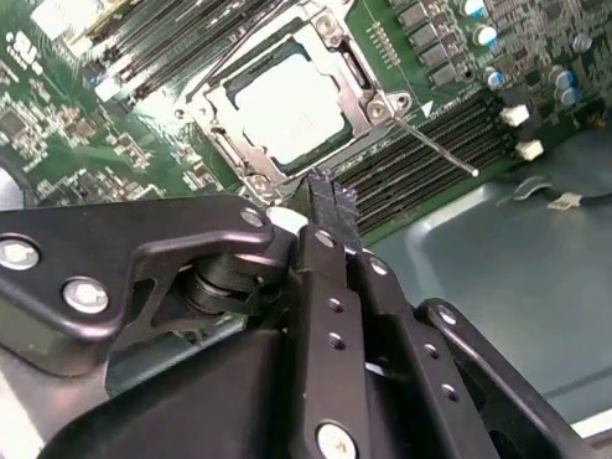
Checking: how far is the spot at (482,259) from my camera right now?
Looks like 9.1 in.
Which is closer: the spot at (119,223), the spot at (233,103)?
the spot at (119,223)
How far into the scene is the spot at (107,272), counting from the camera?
3.0 in.
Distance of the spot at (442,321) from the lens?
The camera is 4.5 in from the spot at (442,321).
